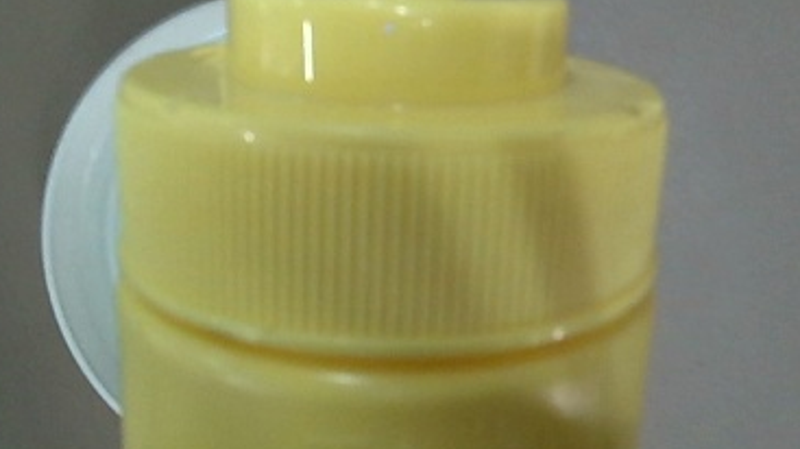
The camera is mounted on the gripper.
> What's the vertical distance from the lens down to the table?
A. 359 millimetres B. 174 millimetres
A
